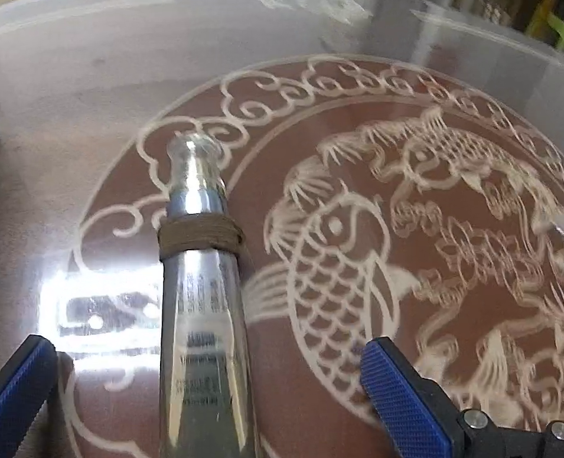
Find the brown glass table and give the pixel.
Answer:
(422, 193)

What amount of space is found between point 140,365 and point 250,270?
0.052 meters

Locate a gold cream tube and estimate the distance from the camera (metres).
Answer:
(204, 347), 0.097 metres

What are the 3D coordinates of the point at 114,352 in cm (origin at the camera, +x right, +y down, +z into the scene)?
(-5.4, 4.1, 10.6)

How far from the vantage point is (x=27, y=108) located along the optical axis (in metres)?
0.167

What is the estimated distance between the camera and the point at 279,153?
0.558 ft

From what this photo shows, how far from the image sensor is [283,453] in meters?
0.098

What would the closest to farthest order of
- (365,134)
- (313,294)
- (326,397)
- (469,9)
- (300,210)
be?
(326,397)
(313,294)
(300,210)
(365,134)
(469,9)

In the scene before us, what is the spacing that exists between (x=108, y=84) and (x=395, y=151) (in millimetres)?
169

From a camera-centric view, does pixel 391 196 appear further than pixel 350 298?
Yes

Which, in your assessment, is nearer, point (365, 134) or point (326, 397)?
point (326, 397)

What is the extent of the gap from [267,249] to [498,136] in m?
0.199

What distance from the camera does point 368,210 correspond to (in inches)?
6.26

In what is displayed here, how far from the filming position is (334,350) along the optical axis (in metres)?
0.121

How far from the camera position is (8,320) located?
0.335ft

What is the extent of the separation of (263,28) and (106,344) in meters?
0.249

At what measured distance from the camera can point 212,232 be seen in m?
0.121

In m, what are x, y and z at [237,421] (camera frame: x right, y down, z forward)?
(-0.010, 0.054, 0.091)

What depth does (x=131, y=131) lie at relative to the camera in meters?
0.165
